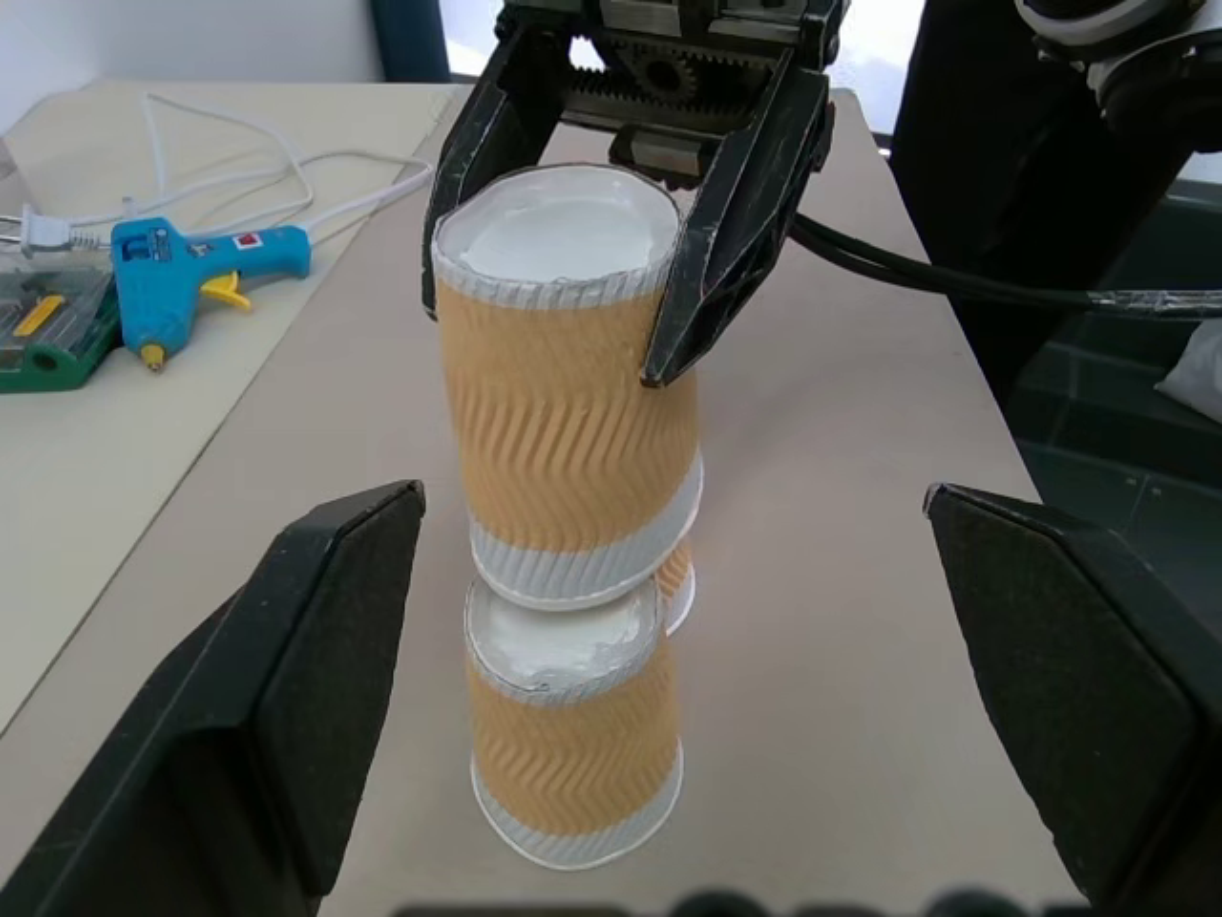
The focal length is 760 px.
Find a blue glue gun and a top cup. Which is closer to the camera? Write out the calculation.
Blue glue gun: pixel (182, 260), depth ≈ 44.0 cm
Top cup: pixel (566, 390), depth ≈ 14.2 cm
Compare the depths: 14.2 < 44.0
Closer: top cup
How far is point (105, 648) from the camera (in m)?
0.28
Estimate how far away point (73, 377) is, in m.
0.40
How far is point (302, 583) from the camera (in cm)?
6.9
